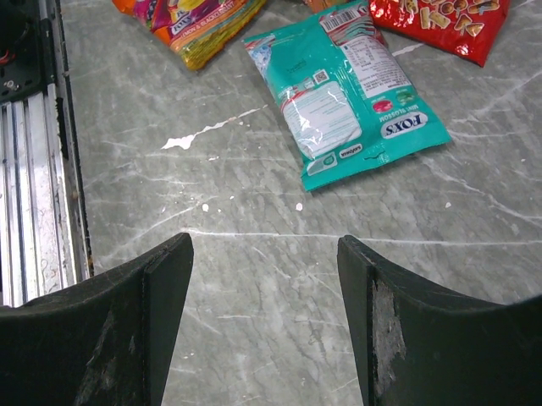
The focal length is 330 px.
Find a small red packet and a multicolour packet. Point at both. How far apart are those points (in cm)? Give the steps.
Small red packet: pixel (461, 27), depth: about 31.0 cm
Multicolour packet: pixel (356, 116), depth: about 29.7 cm
Difference across the image: about 13.5 cm
Depth difference = 31.0 - 29.7 = 1.3 cm
Total distance = sqrt(difference across the image^2 + depth difference^2) = sqrt(13.5^2 + 1.3^2) = 13.6 cm
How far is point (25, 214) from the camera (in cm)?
38.0
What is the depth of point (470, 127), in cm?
30.3
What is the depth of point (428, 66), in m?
0.327
